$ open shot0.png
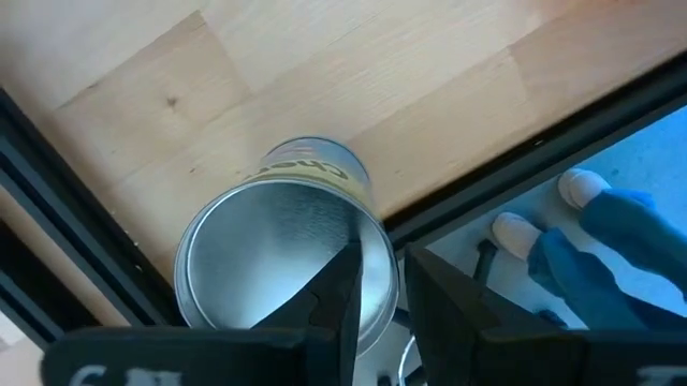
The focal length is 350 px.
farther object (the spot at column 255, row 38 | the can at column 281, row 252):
spot at column 255, row 38
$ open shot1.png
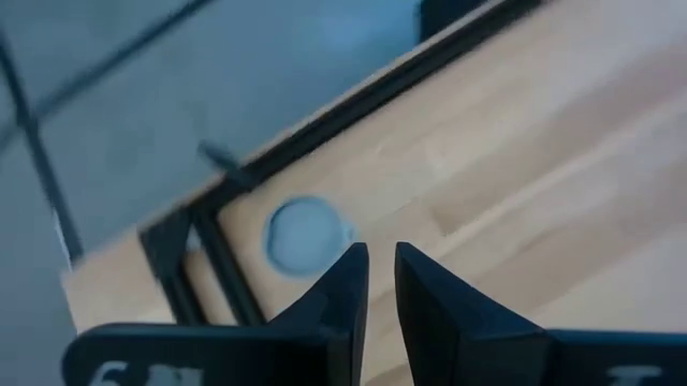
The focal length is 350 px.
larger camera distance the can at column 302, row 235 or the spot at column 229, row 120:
spot at column 229, row 120
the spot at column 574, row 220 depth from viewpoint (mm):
307
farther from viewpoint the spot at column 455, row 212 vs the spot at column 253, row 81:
spot at column 253, row 81
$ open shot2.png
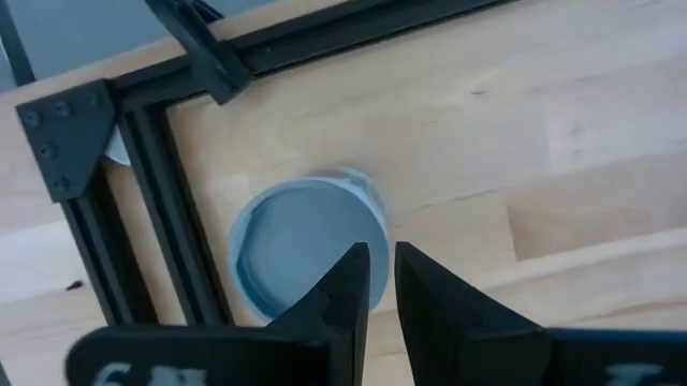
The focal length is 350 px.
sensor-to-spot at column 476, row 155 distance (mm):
200
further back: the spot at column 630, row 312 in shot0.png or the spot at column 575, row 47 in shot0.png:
spot at column 630, row 312 in shot0.png
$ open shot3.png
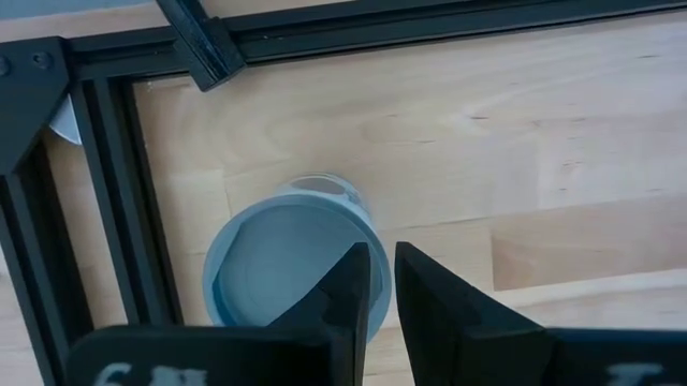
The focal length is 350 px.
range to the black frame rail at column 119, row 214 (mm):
178
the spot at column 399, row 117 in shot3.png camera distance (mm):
186
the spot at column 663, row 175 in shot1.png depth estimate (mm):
302
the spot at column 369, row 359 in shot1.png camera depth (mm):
313
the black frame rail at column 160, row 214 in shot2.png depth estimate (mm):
206
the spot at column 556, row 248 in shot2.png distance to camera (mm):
205
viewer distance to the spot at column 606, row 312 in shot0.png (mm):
722
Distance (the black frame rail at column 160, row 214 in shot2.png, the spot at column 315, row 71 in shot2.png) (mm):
125
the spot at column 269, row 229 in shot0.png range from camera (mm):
105
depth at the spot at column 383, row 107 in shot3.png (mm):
185
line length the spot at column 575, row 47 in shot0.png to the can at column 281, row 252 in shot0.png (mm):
183
